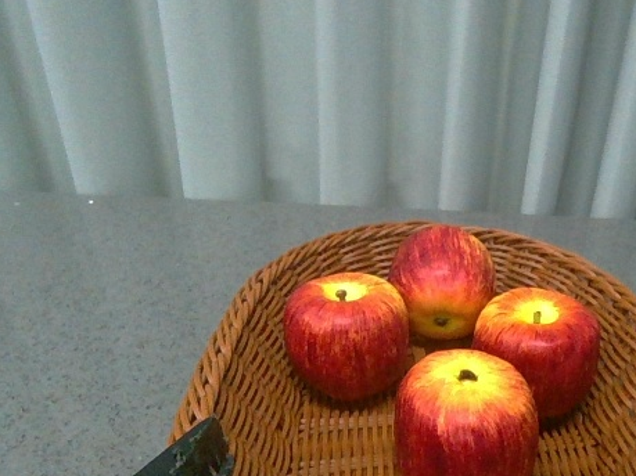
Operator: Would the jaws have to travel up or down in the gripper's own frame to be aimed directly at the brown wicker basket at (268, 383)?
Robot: down
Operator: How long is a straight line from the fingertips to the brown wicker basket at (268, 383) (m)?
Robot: 0.22
